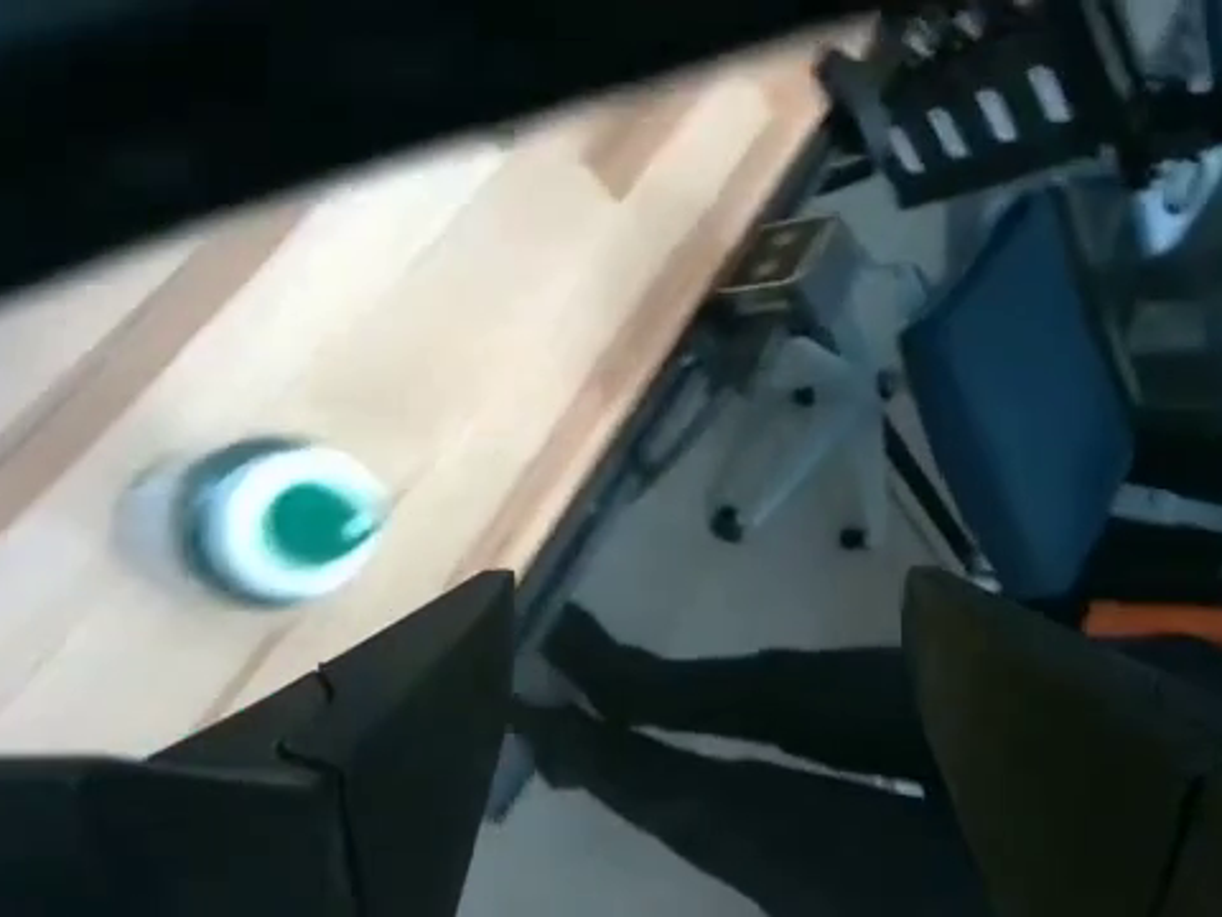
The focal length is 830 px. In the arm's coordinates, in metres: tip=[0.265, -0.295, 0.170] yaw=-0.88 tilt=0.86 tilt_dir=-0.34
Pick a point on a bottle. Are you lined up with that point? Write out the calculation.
Bottle: pixel (281, 518)
Going straight down, the gripper lands at: (270, 560)
Offset right in the picture ≈ 0.003 m
Offset up in the picture ≈ 0.011 m
Picture right, in the arm's axes = (cos(yaw), sin(yaw)) = (cos(-0.88), sin(-0.88)) = (0.637, -0.771)
Picture up, in the arm's axes = (-sin(yaw), cos(yaw)) = (0.771, 0.637)
Move = offset right × picture right + offset up × picture up = 0.003 × (0.637, -0.771) + 0.011 × (0.771, 0.637) = (0.010, 0.005) m
Target = tip + move = (0.265, -0.295) + (0.010, 0.005) = (0.275, -0.290) m
Distance to move = √(0.010² + 0.005²) = 0.011 m
Lined up (within 0.02 m)? 0.011 < 0.02, so yes
